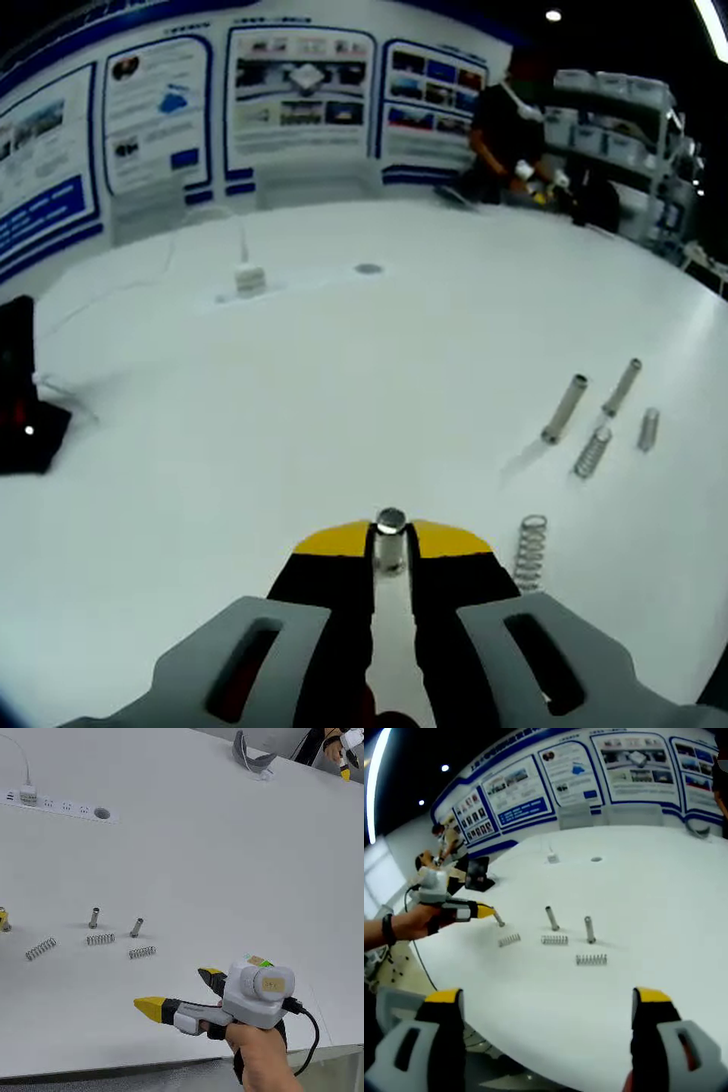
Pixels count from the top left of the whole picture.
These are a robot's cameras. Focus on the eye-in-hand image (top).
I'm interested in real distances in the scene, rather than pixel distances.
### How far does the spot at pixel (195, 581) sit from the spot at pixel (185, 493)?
6.0 cm.

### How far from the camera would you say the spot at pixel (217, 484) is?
17.9 cm.

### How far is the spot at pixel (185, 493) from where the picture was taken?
17.1 cm.

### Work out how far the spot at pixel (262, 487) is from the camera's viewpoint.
18.0 cm.

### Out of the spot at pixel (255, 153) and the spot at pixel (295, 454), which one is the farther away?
The spot at pixel (255, 153).

